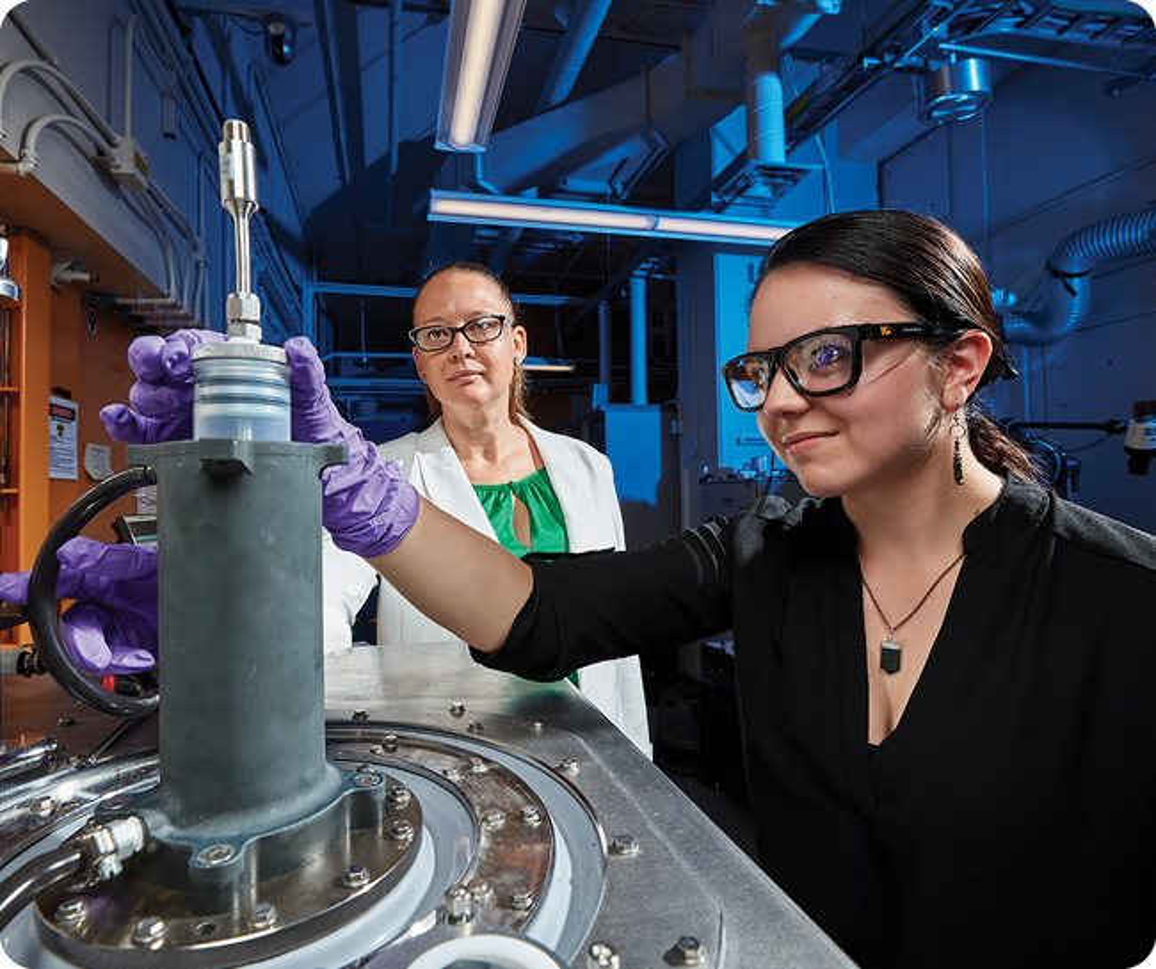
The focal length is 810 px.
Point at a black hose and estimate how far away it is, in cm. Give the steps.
Location: (48, 601)
Edge pixels: (79, 699), (84, 495)
Size in pixels = √((84 - 79)² + (699 - 495)²) = 204 px
True size ≈ 12.5 cm
Depth = focal length × true size / size in pixels = 810 × 12.5 / 204 = 49.6 cm
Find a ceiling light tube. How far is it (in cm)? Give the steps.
Location: (596, 217)
Edge pixels: (433, 203), (792, 228)
Size in pixels = √((792 - 433)² + (228 - 203)²) = 360 px
True size ≈ 98.5 cm
Depth = focal length × true size / size in pixels = 810 × 98.5 / 360 = 221.6 cm
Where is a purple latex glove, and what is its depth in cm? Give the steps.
Location: (358, 482)
Edge pixels: (287, 340), (390, 548)
Size in pixels = √((390 - 287)² + (548 - 340)²) = 232 px
True size ≈ 17.6 cm
Depth = focal length × true size / size in pixels = 810 × 17.6 / 232 = 61.4 cm
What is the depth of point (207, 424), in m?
0.425
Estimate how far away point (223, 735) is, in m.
0.407
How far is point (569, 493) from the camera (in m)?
1.275
